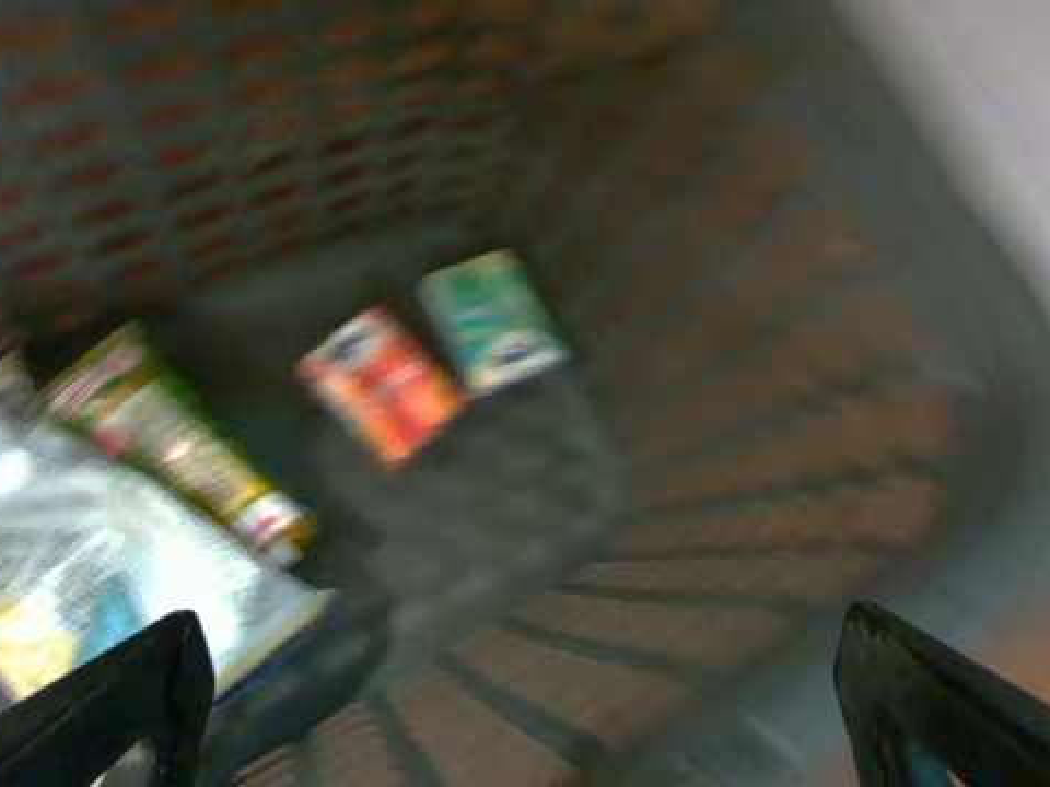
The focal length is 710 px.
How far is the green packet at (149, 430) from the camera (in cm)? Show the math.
Physical span ≈ 13.6 cm
Endpoints: (82, 357), (266, 559)
Apparent span = sqrt((266 - 82)^2 + (559 - 357)^2) = 273 px
Depth = focal length * physical span / apparent span = 710 * 13.6 / 273 = 35.4 cm
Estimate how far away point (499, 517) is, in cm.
40.1
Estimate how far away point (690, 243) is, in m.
0.32
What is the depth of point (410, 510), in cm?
38.9
